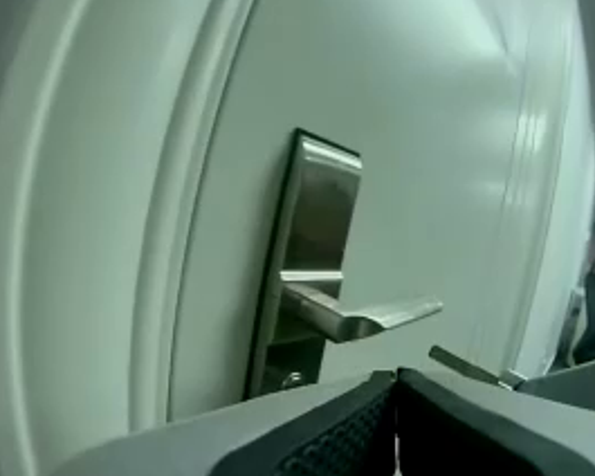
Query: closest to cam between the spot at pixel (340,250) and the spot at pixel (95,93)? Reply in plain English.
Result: The nearer to the camera, of the spot at pixel (340,250) and the spot at pixel (95,93), is the spot at pixel (95,93).
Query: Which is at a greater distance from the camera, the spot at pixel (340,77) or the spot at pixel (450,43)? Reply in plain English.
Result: Comparing the spot at pixel (340,77) with the spot at pixel (450,43), the object at greater depth is the spot at pixel (450,43).
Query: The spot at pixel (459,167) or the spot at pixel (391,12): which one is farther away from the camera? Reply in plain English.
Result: Comparing the spot at pixel (459,167) with the spot at pixel (391,12), the object at greater depth is the spot at pixel (459,167).
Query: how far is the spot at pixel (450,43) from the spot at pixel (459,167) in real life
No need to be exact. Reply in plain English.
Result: The Euclidean distance from the spot at pixel (459,167) to the spot at pixel (450,43) measures 0.16 meters.
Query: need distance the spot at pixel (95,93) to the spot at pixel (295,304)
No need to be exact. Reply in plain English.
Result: The spot at pixel (95,93) and the spot at pixel (295,304) sit about 0.18 meters from each other.
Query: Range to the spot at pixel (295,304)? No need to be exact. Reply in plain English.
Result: From where the picture was taken, the spot at pixel (295,304) is about 0.25 meters away.
